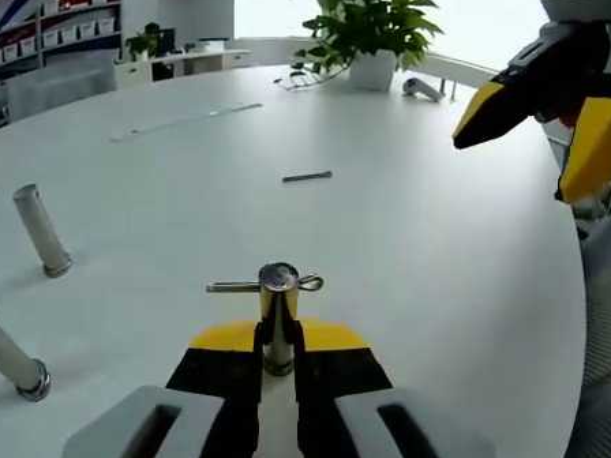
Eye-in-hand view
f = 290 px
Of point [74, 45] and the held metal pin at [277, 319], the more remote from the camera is point [74, 45].
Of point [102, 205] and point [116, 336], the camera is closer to point [116, 336].
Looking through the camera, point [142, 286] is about 155mm away.
